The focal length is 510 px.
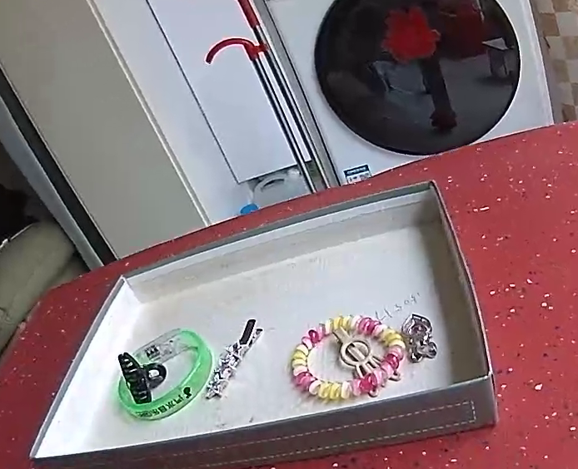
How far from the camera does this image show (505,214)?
379mm

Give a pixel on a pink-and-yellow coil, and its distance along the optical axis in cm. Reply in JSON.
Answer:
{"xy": [348, 362], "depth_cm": 29.1}

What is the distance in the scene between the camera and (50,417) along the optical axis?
0.32 metres

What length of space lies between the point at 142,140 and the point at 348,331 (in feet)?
2.79

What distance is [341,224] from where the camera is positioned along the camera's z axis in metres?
0.42

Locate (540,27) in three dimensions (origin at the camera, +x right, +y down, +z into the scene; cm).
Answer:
(62.1, -57.0, 113.3)

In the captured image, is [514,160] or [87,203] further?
[87,203]

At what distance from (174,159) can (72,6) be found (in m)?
0.41

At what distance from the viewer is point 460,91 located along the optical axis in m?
1.19

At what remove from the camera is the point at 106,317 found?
42.3cm

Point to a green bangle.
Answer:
(162, 382)

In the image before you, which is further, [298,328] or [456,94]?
[456,94]

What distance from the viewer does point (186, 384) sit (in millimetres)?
321

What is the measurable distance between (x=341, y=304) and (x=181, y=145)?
2.842 feet

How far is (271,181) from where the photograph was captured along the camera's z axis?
1.44 m

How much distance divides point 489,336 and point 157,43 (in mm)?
1150

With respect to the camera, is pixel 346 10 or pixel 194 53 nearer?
pixel 346 10

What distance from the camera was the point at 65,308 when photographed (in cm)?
56.2

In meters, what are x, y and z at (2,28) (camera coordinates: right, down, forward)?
(-0.600, -0.479, 0.918)

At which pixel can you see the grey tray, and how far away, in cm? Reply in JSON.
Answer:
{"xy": [266, 445], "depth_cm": 24.6}
